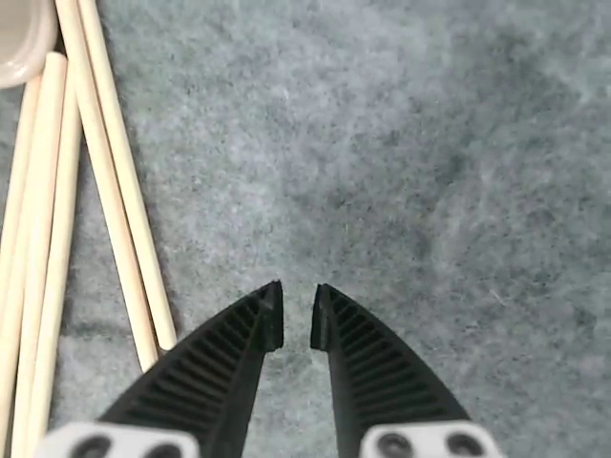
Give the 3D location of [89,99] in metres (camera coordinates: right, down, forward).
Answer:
(-0.070, -0.041, 0.135)

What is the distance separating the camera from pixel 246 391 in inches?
3.92

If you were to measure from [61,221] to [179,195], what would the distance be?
0.127 feet

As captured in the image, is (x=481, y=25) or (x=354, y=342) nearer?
(x=354, y=342)

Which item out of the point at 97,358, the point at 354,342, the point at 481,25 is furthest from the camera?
the point at 97,358

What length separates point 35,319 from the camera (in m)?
0.144

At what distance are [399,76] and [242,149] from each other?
0.176 feet

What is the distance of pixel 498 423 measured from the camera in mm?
137

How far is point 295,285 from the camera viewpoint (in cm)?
14.1

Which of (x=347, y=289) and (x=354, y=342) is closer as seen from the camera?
(x=354, y=342)

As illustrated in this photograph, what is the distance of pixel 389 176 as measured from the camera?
0.134 meters

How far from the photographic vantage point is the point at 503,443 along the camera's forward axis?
0.137 metres

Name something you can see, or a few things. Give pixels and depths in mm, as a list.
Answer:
- loose chopsticks [106, 172]: 137 mm

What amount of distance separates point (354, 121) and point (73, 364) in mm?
125

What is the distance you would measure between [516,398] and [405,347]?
60 millimetres

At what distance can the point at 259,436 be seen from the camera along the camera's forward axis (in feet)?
0.477

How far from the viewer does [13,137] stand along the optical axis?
0.472 feet

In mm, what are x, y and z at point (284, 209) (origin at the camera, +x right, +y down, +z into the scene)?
(-10, -7, 139)
